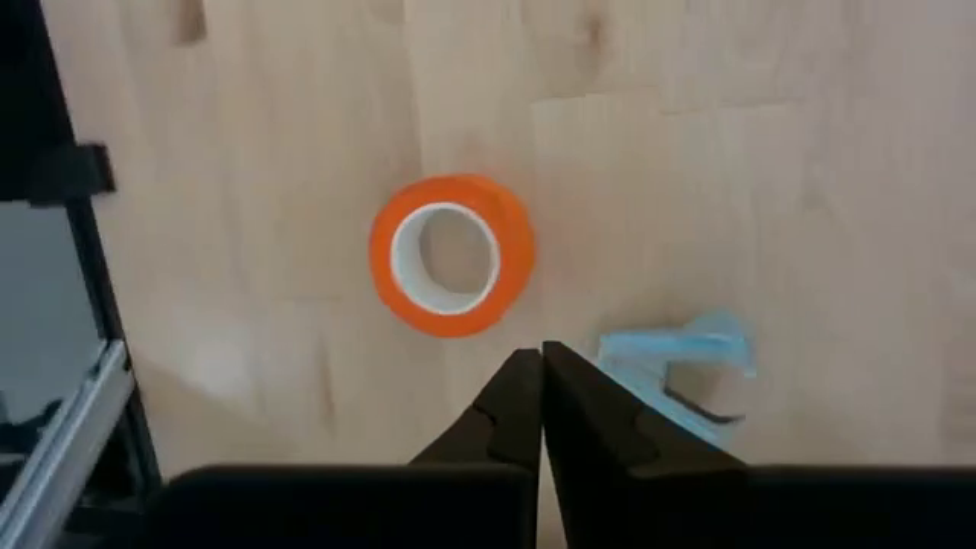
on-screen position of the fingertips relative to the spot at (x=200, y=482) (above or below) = above
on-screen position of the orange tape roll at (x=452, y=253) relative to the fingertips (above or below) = above
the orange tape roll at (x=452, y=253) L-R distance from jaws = left: 0.027 metres
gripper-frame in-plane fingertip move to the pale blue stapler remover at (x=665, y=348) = right: 0.057 metres, down: 0.037 metres
